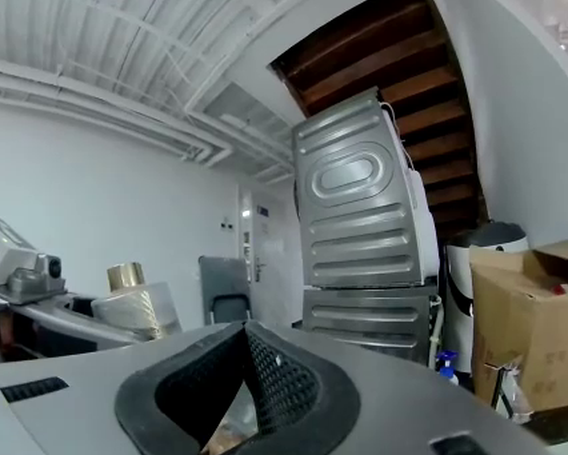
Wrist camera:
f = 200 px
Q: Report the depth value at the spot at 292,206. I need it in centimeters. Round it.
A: Approximately 346 cm
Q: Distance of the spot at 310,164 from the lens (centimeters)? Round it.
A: Approximately 95 cm
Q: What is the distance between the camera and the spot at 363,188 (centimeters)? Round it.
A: Approximately 79 cm
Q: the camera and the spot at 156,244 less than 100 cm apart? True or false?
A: False
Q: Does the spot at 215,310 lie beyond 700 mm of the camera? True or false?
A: True
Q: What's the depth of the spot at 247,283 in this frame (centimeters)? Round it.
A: Approximately 220 cm
